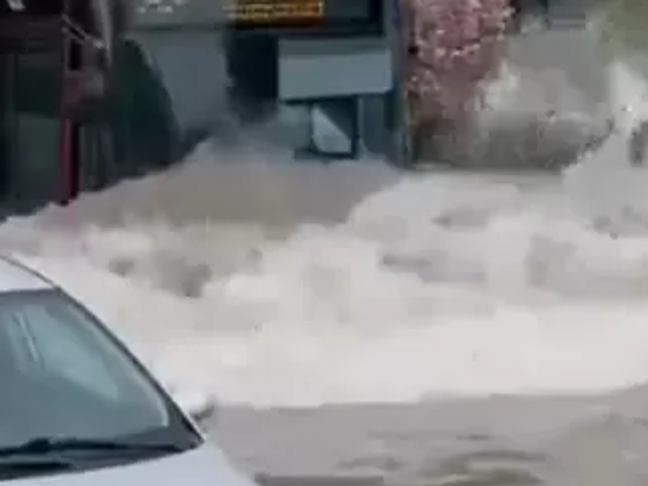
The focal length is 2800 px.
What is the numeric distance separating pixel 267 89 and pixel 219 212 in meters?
0.83

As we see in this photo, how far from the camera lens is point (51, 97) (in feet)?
56.9

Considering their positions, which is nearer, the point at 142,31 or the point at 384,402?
the point at 384,402

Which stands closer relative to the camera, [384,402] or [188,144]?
[384,402]

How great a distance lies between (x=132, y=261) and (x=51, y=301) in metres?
8.39

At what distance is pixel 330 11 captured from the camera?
18.2m

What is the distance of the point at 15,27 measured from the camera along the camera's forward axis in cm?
1755

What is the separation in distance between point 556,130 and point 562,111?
3.14 feet

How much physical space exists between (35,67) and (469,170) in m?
4.73

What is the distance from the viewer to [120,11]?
17.3 metres

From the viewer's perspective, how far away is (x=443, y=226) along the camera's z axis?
1860 cm

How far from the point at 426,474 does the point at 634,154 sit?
8560 millimetres

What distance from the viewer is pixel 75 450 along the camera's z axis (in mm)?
8526

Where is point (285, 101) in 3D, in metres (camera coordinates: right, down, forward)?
(-0.24, -0.89, 17.71)

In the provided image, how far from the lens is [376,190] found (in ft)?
59.9

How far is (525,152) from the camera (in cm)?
2328

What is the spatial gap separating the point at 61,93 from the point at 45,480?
9.21 m

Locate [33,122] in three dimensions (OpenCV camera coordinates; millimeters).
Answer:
(-1809, -754, 17414)

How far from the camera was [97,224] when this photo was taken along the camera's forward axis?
57.8 feet

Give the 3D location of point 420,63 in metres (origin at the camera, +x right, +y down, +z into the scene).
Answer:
(0.84, -1.56, 24.31)
